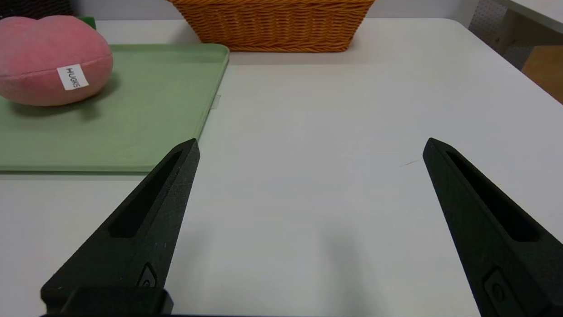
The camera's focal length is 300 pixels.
Comparing the spot at <459, 266> with the spot at <5, 193>, the object at greater depth is the spot at <5, 193>.
Given the spot at <44, 23> and the spot at <172, 63>, the farther one from the lens is the spot at <172, 63>.
The estimated distance from the spot at <172, 63> to the spot at <5, 193> is 253 millimetres.
The spot at <185, 300> sits 180 millimetres from the camera.
distance from the spot at <506, 44> to the spot at <44, 23> is roughly 972 millimetres
